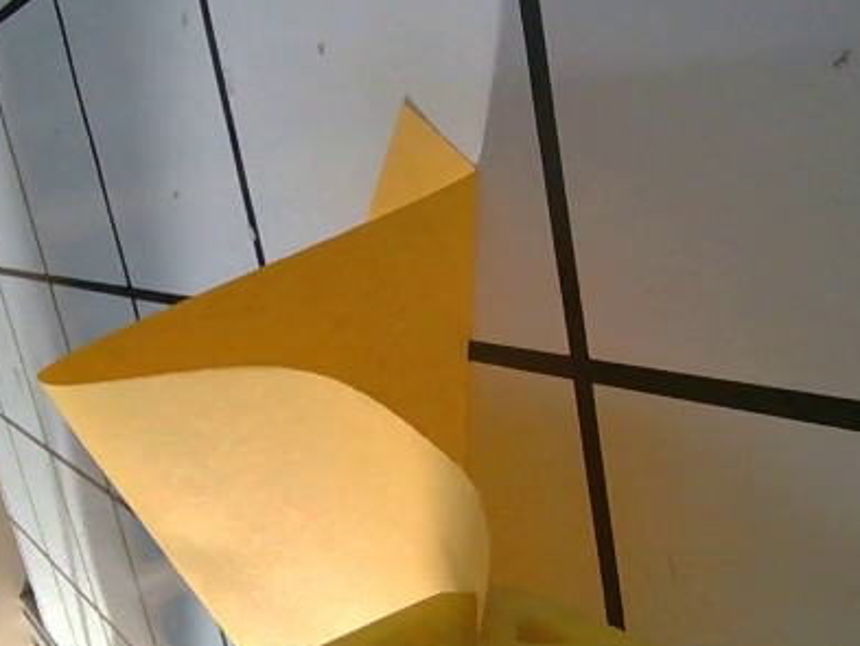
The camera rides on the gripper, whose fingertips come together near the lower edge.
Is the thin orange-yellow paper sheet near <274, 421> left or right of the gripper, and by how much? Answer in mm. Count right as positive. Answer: -30
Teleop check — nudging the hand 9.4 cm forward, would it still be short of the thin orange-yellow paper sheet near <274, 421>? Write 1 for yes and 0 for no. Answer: 0
